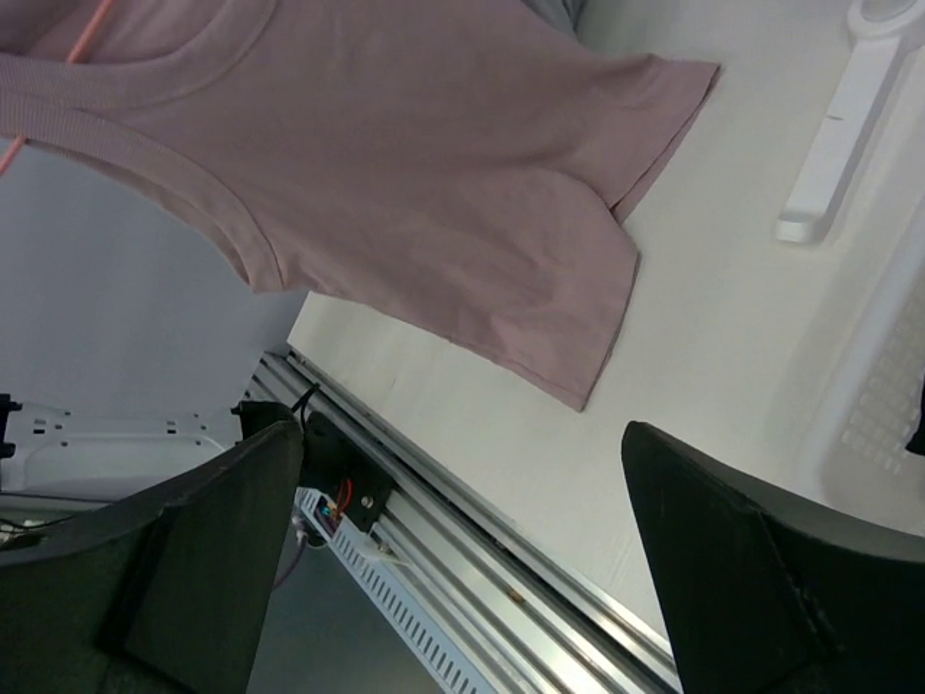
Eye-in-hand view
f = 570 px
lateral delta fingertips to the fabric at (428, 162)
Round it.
3 centimeters left
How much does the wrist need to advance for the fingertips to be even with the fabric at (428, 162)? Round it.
35 centimeters
